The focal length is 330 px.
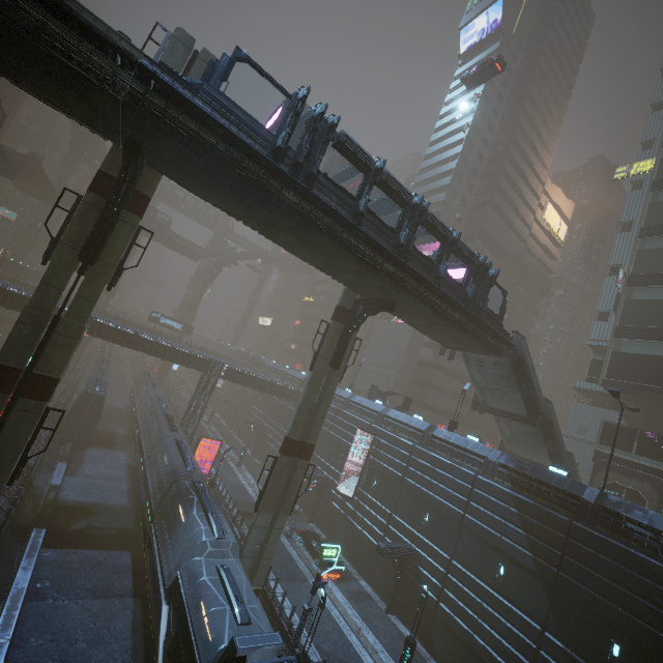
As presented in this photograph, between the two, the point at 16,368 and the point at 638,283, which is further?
the point at 638,283

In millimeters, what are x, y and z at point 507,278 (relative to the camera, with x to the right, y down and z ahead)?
(33486, -10174, 63219)

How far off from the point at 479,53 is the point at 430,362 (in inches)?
2272

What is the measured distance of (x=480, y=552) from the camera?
2214 centimetres

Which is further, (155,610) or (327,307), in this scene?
(327,307)

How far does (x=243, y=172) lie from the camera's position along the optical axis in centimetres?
1258

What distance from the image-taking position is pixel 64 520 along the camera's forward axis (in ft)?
75.2

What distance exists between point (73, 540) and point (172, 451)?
864cm

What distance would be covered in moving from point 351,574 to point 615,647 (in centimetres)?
1782

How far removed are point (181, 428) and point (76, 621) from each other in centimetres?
2388

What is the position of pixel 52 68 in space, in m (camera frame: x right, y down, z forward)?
(-8.79, -8.27, 10.44)

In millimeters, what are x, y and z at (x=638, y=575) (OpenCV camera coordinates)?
(15100, 11993, 16297)

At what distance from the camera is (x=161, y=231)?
211ft

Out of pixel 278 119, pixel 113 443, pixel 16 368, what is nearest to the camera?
pixel 16 368

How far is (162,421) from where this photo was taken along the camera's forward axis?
118 ft

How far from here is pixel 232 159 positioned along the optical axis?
12234 millimetres

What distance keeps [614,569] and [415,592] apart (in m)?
13.0

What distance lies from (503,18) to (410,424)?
70802mm

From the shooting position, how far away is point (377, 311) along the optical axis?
20.2 meters

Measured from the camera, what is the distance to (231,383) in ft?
230

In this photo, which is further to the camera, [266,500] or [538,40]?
[538,40]

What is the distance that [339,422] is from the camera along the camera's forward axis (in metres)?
38.1

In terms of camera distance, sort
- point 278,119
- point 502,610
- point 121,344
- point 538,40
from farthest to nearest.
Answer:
point 538,40 → point 121,344 → point 502,610 → point 278,119
